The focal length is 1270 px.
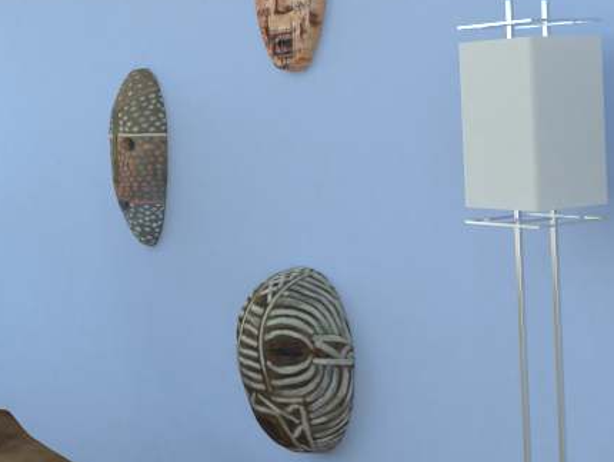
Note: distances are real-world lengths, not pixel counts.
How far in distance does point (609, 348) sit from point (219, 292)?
1.35 metres

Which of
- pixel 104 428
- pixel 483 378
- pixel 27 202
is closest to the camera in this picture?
pixel 483 378

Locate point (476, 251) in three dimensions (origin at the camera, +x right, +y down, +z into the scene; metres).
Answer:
(0.35, 0.04, 2.73)

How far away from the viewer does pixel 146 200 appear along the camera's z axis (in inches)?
147

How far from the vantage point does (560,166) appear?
7.43 ft

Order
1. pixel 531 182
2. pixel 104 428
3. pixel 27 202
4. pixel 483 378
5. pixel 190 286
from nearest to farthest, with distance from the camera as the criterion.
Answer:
pixel 531 182 < pixel 483 378 < pixel 190 286 < pixel 104 428 < pixel 27 202

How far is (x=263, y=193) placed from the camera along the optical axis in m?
3.33

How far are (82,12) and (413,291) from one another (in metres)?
1.74

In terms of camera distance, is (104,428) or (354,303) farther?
(104,428)

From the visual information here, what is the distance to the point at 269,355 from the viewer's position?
10.1 ft

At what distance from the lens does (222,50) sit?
3.43 m

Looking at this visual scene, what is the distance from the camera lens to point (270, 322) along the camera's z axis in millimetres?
3085

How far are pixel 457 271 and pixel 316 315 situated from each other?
0.43 meters

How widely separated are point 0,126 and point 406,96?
230cm

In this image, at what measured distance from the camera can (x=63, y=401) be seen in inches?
175

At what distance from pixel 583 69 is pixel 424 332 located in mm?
816

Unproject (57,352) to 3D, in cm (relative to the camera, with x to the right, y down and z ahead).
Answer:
(-88, 43, 445)

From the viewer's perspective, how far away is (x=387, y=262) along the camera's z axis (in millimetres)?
2961

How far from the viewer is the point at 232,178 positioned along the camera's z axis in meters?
3.45

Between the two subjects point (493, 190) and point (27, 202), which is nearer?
point (493, 190)

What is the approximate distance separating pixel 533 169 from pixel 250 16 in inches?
50.3

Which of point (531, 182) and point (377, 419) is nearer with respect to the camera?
point (531, 182)

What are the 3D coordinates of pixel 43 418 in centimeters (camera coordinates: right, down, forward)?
(-96, 68, 460)
